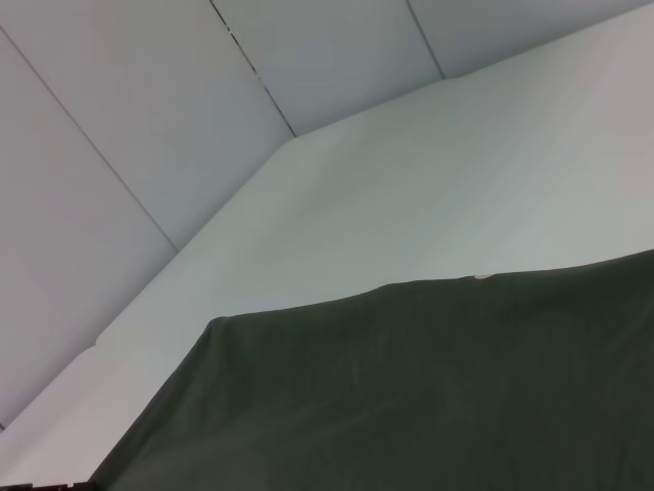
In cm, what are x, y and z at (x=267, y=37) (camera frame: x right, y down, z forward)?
(-12.5, -40.2, 119.2)

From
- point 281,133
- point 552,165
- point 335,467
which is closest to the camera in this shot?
point 335,467

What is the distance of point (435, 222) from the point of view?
658 mm

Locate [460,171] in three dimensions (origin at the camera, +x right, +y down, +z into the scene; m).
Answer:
(0.150, -0.089, 0.729)

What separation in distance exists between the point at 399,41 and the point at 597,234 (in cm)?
67.3

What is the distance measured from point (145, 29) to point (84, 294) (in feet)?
1.57

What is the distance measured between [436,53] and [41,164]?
65.5 cm

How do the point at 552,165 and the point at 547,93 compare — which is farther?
the point at 547,93

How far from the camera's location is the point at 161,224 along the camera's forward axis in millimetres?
1095

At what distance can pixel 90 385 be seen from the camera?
2.678 feet

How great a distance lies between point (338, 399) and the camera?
49.8 centimetres

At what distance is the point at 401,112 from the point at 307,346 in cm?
58.3

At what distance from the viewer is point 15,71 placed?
3.063ft

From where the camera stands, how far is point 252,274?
821 mm

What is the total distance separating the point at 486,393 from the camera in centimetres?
41.4

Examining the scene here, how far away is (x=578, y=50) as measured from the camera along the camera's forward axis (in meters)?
0.84

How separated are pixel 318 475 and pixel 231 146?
882 millimetres

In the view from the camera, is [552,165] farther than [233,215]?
No

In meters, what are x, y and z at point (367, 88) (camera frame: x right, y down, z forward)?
(0.065, -0.296, 1.156)

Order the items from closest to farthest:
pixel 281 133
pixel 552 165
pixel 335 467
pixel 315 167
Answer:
pixel 335 467
pixel 552 165
pixel 315 167
pixel 281 133

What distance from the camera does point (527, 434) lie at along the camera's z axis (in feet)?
1.21

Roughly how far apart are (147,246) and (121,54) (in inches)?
12.96

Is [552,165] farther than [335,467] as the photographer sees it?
Yes
